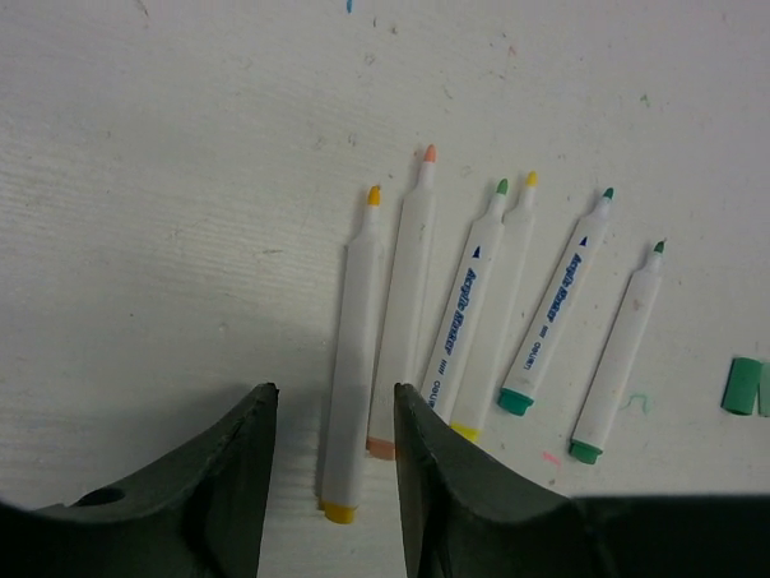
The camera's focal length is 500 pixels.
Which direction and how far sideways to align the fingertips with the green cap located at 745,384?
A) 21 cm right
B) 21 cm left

A

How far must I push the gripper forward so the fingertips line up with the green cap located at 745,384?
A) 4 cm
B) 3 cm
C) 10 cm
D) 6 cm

D

